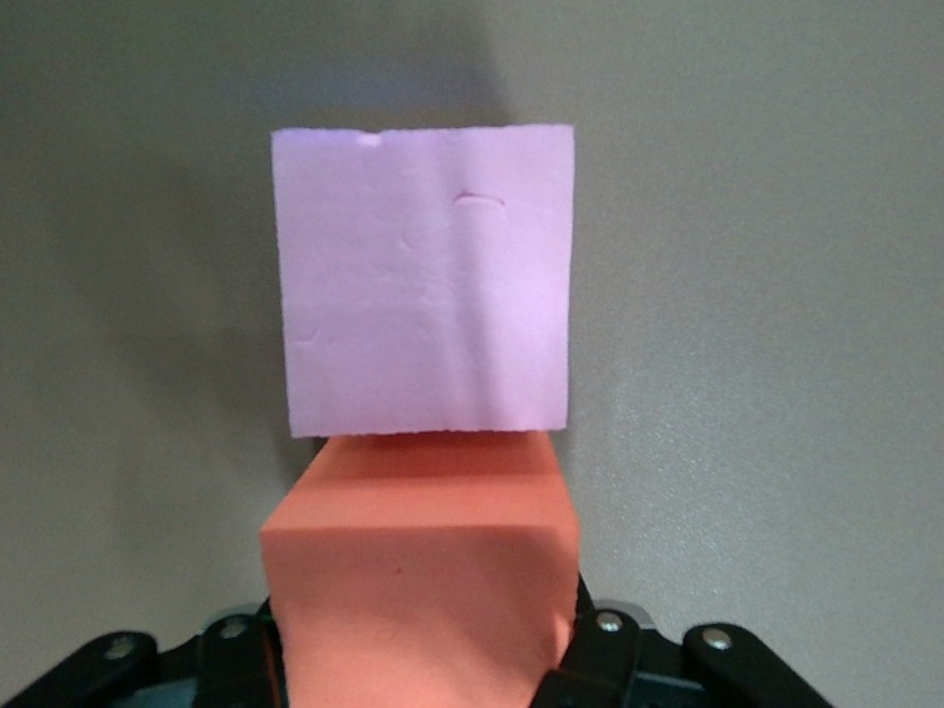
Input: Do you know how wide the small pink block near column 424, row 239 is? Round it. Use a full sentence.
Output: From the image, the width of the small pink block near column 424, row 239 is estimated at 0.06 m.
